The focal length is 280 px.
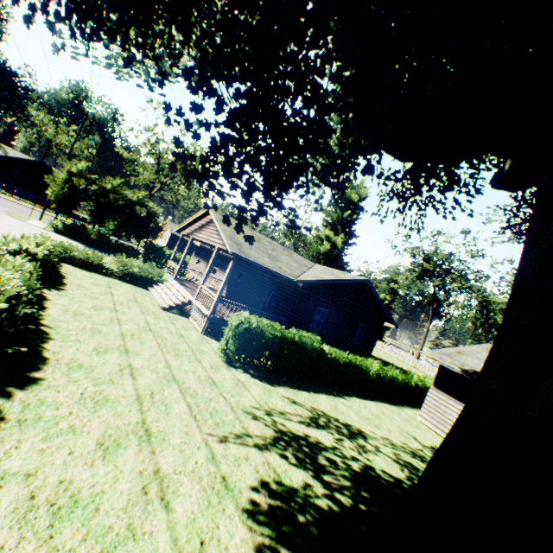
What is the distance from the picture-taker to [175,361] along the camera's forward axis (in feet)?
32.3

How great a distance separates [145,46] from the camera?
475cm

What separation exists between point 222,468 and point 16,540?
331 cm

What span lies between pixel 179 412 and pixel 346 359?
1064 centimetres

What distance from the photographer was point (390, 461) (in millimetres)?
9367

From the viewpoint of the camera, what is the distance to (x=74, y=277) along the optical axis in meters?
14.4

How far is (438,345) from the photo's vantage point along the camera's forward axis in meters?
51.6

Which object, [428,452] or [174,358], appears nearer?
[174,358]

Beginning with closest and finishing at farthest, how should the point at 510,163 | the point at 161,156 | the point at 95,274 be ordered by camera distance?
the point at 510,163, the point at 95,274, the point at 161,156

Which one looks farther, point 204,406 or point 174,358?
point 174,358

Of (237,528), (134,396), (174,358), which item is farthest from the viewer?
(174,358)

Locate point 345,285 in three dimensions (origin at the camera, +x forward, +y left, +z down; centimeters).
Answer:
(1942, -483, 64)

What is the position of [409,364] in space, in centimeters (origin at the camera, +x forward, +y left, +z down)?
(4466, -2142, 1416)

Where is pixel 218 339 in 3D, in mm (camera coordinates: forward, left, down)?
(14625, 3085, 3313)

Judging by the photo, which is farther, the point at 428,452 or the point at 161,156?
the point at 161,156

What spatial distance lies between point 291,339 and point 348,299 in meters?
8.31

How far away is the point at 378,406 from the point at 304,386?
200 inches

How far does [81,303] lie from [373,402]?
15.3 m

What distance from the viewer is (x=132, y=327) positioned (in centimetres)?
1118

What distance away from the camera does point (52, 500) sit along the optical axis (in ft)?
12.7

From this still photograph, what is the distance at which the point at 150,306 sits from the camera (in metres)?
15.3

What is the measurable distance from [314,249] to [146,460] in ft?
101

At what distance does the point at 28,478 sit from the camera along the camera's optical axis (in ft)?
13.2
